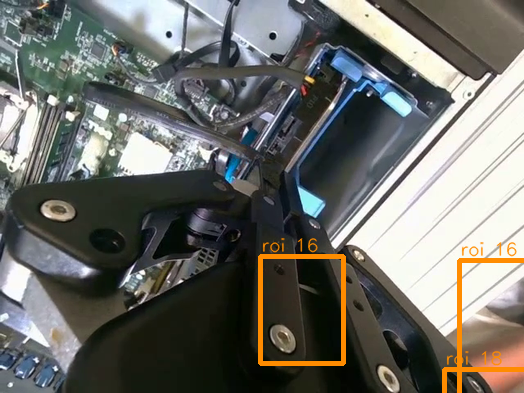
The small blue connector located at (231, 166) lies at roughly 0.23 m from the camera.
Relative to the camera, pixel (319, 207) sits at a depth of 0.20 m.
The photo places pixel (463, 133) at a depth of 0.32 m.
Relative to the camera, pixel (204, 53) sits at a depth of 0.29 m.
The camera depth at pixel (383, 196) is 0.18 m.
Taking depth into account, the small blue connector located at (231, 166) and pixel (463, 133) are 0.25 m apart.
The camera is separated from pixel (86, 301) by 0.06 m.
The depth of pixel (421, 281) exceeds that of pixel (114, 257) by 0.33 m.
